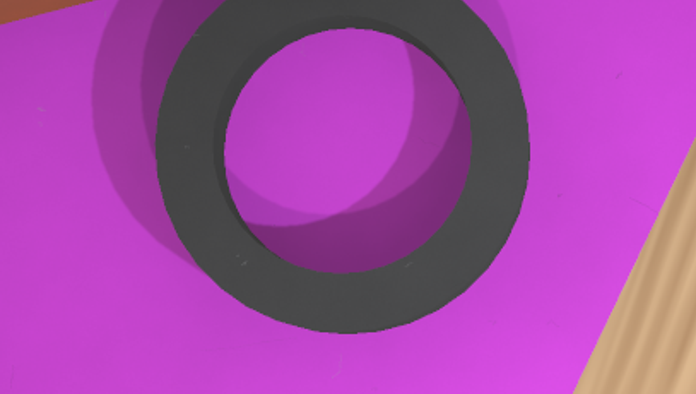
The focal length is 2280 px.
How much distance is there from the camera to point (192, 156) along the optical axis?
26.45 inches

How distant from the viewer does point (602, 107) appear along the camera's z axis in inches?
27.03

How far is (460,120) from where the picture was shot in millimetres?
690

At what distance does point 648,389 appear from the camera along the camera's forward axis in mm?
681

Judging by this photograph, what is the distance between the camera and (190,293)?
2.272ft

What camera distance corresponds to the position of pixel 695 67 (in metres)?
0.685

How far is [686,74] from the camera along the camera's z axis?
0.685m
